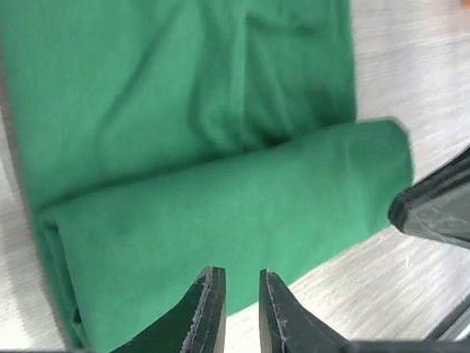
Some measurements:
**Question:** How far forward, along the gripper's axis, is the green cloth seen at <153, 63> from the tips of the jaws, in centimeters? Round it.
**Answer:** Around 11 centimeters forward.

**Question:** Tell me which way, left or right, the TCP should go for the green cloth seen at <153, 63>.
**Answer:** My answer: left.

